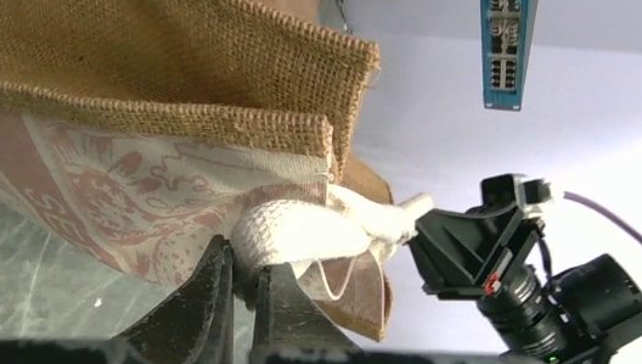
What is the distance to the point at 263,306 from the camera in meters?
0.090

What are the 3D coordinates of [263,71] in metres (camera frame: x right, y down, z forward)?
(-0.019, -0.037, 0.173)

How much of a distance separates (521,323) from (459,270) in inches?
3.48

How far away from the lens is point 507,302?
1.557 feet

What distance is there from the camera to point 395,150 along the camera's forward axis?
98.0 centimetres

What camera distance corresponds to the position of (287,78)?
17.0 cm

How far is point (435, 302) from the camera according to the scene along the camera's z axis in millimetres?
873

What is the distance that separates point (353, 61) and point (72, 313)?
0.398 metres

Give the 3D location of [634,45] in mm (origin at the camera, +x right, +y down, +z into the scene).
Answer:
(516, -226, 911)

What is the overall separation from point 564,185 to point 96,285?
736mm

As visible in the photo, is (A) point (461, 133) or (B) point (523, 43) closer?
(B) point (523, 43)

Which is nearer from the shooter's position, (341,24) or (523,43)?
(523,43)

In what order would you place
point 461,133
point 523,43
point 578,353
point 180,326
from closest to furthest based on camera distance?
point 180,326, point 578,353, point 523,43, point 461,133

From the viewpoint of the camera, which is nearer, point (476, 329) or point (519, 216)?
point (519, 216)

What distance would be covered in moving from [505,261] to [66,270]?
375 millimetres

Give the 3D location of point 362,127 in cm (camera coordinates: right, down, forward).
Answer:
(7.7, -10.5, 101.3)

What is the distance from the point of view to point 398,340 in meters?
0.870

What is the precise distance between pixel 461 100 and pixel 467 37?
128 millimetres

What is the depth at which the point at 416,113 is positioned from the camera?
994 mm

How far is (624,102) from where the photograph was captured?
90.5cm

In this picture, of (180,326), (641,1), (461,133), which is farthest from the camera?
(461,133)

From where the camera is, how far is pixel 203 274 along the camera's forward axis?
0.339ft

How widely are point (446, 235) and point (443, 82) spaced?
1.990ft
